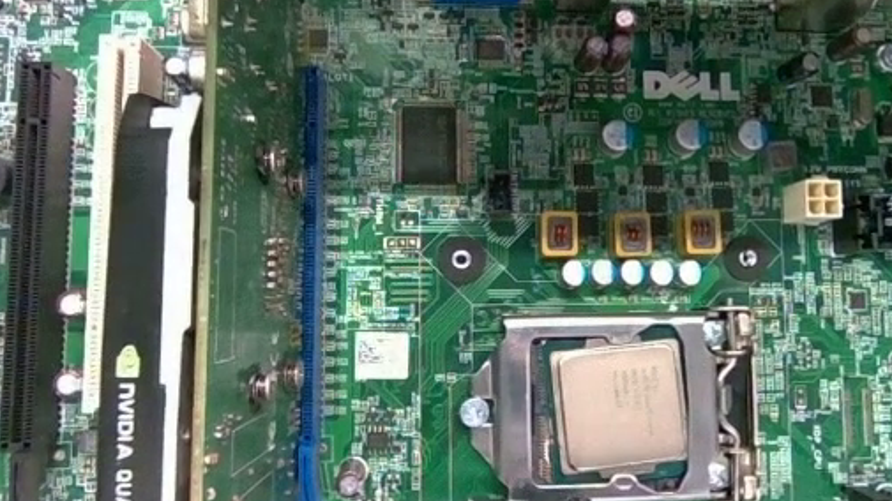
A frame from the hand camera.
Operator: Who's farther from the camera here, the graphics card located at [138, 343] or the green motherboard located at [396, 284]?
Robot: the green motherboard
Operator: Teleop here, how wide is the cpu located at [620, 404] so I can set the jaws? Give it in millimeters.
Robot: 31 mm
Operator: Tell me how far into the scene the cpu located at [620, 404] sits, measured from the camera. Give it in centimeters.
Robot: 17.3 cm
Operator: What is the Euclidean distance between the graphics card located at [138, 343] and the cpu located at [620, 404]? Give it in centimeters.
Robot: 11.1 cm
